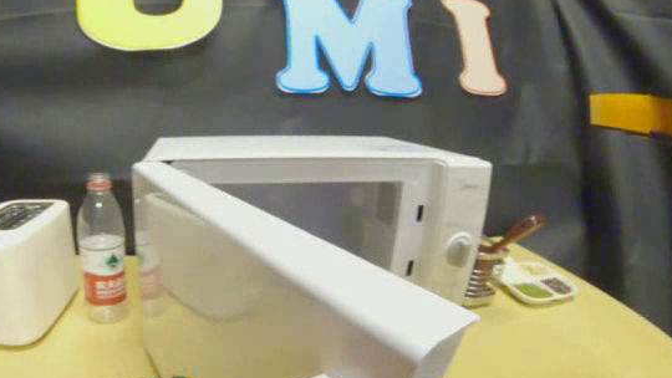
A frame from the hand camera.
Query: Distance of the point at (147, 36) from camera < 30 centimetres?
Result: No.
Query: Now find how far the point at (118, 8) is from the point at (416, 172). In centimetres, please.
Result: 65.4 centimetres.
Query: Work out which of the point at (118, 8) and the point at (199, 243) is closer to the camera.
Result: The point at (199, 243).
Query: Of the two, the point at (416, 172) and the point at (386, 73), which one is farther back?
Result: The point at (386, 73).
